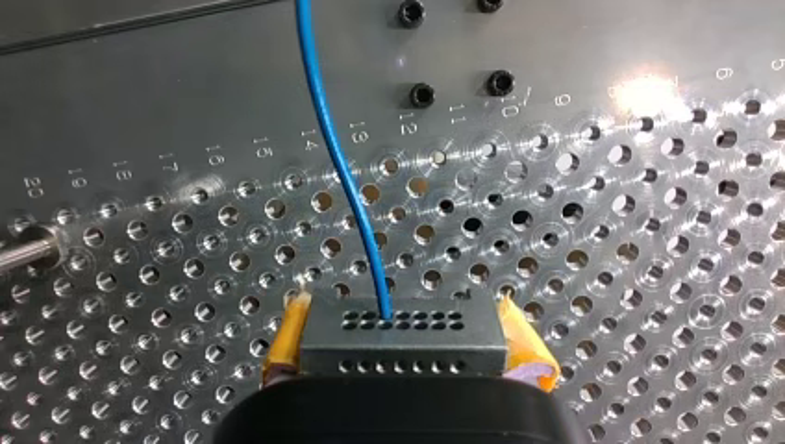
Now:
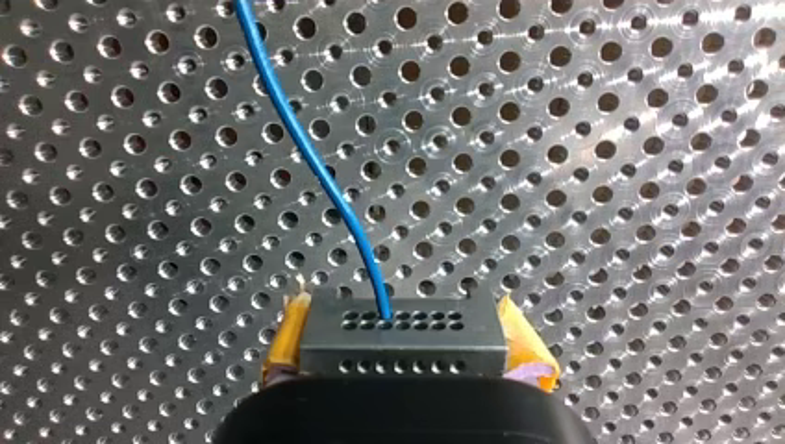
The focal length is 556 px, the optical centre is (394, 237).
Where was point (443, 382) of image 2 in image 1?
on the gripper
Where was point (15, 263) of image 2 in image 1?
out of view
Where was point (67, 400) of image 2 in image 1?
out of view
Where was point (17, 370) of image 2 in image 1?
out of view
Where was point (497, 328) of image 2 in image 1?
on the gripper
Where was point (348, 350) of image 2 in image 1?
on the gripper
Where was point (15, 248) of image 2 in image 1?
out of view
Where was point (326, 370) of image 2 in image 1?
on the gripper
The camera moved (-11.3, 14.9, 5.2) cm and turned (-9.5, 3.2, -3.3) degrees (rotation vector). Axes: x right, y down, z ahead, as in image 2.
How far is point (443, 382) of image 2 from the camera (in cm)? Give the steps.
In image 1: it moves with the camera, so can't triangulate
Depth ≈ 8.4 cm
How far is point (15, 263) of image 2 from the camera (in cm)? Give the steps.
In image 1: out of view, so can't triangulate
Depth ≈ 26.5 cm
